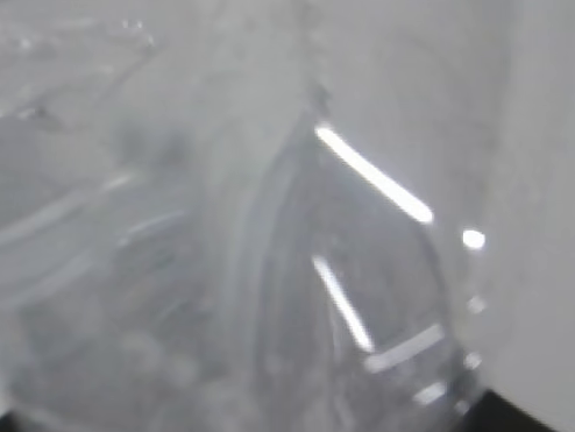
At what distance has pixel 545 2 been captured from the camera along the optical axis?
0.360m

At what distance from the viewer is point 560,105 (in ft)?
1.146

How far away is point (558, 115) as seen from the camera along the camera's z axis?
34.8 centimetres

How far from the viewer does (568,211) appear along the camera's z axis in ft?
1.065

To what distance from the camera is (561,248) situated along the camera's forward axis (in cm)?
31.9

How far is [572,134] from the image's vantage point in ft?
1.121

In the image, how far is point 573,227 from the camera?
32.2 centimetres

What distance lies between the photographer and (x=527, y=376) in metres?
0.304
